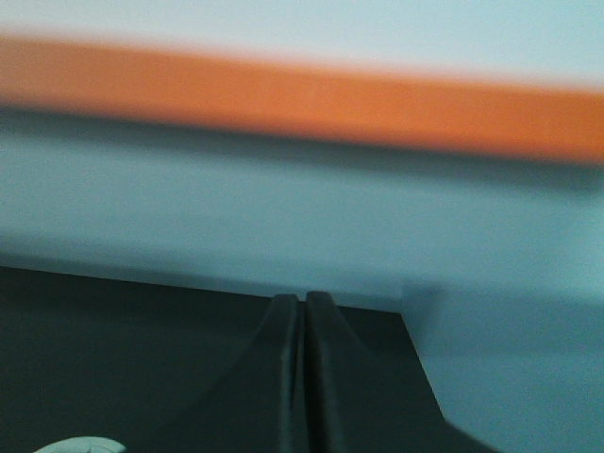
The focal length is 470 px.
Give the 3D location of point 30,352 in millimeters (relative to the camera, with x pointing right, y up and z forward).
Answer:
(-340, -175, 579)

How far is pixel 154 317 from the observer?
0.724 metres

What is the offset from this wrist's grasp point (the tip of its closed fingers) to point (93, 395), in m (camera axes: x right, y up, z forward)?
(-0.230, -0.171, 0.388)

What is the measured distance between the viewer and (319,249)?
2.173 feet

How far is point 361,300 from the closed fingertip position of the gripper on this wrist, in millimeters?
656

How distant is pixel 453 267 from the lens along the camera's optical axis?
2.081 feet

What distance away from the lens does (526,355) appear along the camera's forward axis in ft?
2.276

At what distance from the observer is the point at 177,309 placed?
74.6cm

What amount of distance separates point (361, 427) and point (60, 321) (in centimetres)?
72.2

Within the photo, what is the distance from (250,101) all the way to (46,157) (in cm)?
34.4

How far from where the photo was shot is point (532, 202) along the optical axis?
573 millimetres

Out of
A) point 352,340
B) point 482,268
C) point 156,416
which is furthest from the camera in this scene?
point 482,268

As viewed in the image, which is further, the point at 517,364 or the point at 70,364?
the point at 517,364

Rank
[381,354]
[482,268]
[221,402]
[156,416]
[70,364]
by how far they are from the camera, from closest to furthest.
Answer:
[221,402] < [156,416] < [70,364] < [482,268] < [381,354]

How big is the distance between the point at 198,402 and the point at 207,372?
0.549 metres

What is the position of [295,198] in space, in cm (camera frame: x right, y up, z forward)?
(-1.3, 1.7, 62.5)

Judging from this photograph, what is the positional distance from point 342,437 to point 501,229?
0.591 m

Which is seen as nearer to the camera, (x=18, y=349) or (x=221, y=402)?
(x=221, y=402)

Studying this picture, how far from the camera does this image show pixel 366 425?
0.064 meters

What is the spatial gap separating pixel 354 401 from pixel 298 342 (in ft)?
0.107

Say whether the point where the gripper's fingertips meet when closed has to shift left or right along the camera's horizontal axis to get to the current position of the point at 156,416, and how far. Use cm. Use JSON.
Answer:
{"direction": "left", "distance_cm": 15.5}

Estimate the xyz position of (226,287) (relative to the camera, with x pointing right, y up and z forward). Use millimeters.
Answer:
(-129, -124, 756)

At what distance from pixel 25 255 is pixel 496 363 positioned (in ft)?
2.568

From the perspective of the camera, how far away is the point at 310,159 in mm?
595

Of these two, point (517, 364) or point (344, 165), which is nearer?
point (344, 165)

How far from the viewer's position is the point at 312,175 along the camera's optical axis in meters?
0.604

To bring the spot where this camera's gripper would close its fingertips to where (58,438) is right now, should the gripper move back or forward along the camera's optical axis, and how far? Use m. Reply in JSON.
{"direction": "forward", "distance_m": 0.320}
